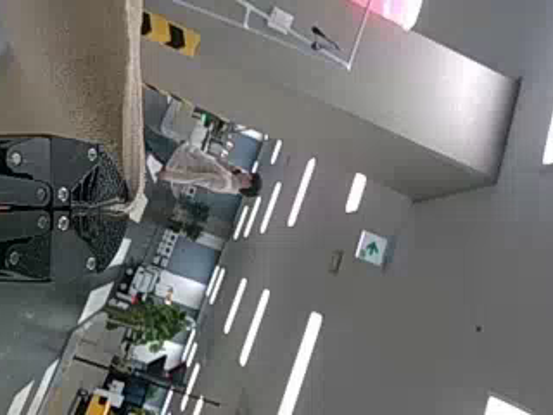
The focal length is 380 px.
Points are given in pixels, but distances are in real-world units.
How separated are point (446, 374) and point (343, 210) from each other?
8.389 feet

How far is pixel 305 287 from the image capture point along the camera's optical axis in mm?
4720

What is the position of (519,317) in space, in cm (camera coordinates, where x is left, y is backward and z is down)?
(-113.1, -181.0, 51.3)

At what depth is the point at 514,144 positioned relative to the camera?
226.7 cm

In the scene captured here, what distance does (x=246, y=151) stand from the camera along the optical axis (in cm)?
1302.5

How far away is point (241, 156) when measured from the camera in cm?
1297.0

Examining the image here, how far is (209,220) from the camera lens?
14.210m

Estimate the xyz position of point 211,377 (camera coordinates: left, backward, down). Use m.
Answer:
(1.396, -7.957, 3.649)

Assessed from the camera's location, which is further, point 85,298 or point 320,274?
point 85,298

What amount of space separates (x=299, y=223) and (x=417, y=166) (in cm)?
370.3

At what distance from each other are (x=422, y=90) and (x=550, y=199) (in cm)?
87.4

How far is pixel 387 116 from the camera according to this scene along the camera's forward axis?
7.086 feet

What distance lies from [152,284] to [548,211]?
8651 mm

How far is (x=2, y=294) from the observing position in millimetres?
2757

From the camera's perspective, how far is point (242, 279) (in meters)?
8.763

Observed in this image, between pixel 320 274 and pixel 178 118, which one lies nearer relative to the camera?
pixel 320 274

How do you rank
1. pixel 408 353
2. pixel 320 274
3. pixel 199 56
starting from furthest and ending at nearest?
1. pixel 320 274
2. pixel 408 353
3. pixel 199 56

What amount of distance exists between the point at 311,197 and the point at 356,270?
254.1 cm

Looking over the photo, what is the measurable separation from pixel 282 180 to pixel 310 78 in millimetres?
6779

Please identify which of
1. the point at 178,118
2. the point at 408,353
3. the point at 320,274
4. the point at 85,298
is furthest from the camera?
the point at 178,118

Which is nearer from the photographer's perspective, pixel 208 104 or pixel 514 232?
pixel 514 232

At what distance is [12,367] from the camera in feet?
11.578

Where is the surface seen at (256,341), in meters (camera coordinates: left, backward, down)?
(0.317, -5.828, 2.083)
